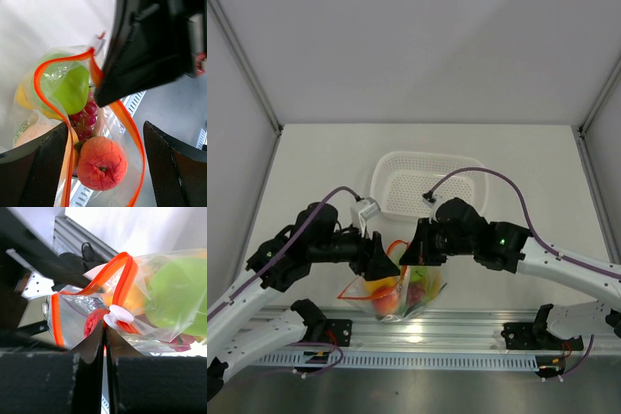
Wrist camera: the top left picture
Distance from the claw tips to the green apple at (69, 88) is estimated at 7.9 cm.
